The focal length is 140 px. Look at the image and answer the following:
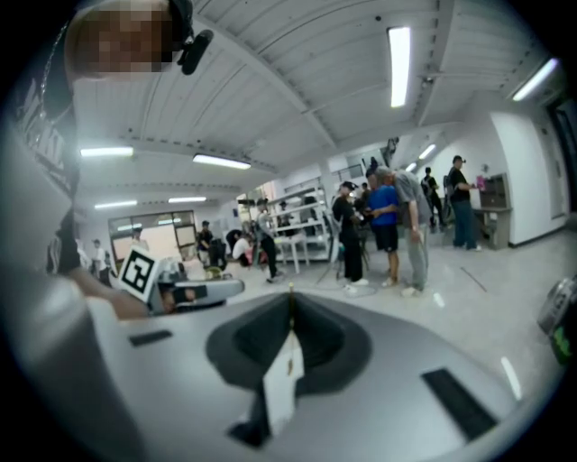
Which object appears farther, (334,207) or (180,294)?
(334,207)

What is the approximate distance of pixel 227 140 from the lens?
214.7cm

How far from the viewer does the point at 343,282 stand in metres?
2.019

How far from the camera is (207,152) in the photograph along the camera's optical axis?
2235 mm

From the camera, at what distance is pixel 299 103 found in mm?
1428

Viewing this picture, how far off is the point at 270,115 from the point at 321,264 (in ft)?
10.248

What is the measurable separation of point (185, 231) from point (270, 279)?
4.911m

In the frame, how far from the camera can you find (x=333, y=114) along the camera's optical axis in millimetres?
1953

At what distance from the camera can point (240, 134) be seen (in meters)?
2.110

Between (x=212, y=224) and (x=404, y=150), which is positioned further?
(x=212, y=224)

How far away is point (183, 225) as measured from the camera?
4939 millimetres

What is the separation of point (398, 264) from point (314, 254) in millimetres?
2104

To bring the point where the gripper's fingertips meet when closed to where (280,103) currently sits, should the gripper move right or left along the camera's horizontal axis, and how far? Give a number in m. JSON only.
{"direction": "left", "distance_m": 0.171}

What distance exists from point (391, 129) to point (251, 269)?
5.102 m

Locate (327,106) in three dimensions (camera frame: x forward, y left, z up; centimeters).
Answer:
(175.5, -57.1, 197.9)

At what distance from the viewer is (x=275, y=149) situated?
2965mm

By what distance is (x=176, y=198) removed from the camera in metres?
3.524

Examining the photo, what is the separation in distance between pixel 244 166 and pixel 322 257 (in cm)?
269.9

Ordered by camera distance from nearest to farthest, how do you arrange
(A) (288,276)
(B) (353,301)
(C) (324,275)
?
(B) (353,301) → (C) (324,275) → (A) (288,276)

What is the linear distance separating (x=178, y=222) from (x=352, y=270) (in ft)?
21.398

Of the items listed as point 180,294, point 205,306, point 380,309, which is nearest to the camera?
point 180,294

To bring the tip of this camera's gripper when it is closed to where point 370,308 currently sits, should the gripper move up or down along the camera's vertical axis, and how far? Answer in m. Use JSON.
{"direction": "down", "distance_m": 0.882}

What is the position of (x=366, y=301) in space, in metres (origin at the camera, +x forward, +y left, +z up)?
(1.437, -0.914, -0.928)

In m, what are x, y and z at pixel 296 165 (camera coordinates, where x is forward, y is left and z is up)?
(3.706, -0.093, 1.784)

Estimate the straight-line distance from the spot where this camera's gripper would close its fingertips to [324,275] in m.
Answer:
2.572

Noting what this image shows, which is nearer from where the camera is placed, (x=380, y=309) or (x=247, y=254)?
(x=380, y=309)

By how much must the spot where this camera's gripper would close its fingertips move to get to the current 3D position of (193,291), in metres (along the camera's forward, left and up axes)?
(0.059, 0.143, -0.043)
